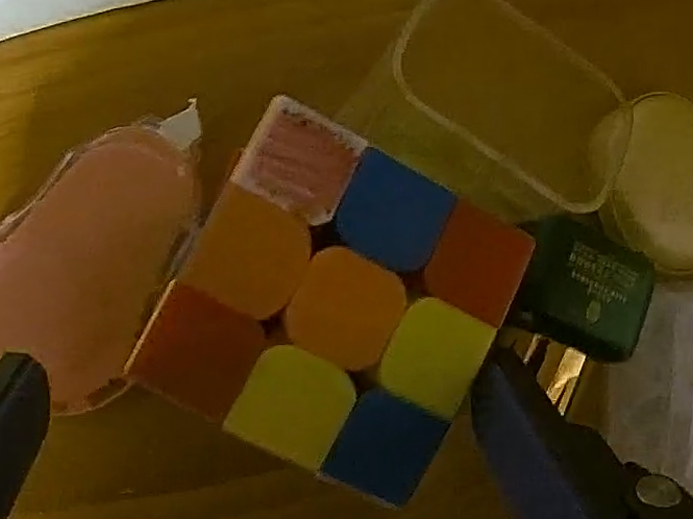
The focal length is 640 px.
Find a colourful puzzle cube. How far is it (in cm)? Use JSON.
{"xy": [336, 305], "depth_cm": 10.3}
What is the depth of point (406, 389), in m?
0.102
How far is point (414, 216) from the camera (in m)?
0.106
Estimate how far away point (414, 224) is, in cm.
10.6
